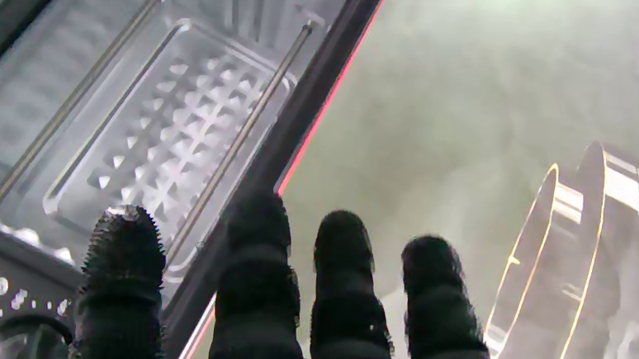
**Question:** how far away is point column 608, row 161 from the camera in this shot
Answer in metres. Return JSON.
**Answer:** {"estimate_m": 0.790}

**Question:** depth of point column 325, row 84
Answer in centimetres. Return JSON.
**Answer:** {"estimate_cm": 26.5}

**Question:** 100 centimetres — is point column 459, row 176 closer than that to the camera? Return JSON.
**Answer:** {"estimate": true}

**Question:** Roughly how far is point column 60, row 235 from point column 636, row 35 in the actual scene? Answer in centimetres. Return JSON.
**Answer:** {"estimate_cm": 112.3}

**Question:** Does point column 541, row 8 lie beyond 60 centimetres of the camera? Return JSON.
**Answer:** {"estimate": true}

